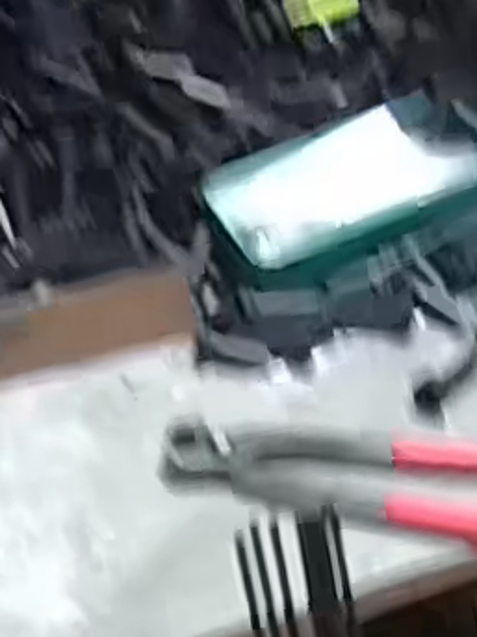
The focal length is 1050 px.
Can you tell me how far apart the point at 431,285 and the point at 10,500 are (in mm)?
233

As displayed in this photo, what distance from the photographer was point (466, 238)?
0.550 m

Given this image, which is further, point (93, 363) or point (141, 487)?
point (93, 363)

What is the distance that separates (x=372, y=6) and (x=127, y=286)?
0.261 metres

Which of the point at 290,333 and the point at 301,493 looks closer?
the point at 301,493

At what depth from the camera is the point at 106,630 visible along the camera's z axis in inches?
16.29

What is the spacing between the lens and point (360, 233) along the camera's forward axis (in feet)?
1.802

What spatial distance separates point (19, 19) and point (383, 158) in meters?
0.229

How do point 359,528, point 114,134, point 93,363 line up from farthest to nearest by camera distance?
point 114,134, point 93,363, point 359,528

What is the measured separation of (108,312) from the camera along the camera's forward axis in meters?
0.542

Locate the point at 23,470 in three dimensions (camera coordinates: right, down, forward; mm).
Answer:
(-99, 70, 476)

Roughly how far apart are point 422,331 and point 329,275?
0.055m

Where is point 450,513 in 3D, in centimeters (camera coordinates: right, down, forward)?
(9.0, 8.3, 44.3)

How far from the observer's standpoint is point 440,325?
0.524m

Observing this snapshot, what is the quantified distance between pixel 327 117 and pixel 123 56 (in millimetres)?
120

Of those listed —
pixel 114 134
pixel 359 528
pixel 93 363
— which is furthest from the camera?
pixel 114 134

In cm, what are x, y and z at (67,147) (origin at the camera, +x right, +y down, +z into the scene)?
(-9.4, -9.2, 59.9)

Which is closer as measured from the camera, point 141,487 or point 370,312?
point 141,487

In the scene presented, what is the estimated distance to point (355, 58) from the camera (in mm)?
656

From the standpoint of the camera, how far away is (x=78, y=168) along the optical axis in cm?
59.3

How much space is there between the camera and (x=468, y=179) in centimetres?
56.5

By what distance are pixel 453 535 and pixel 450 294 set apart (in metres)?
0.141

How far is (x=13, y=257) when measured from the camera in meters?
0.572
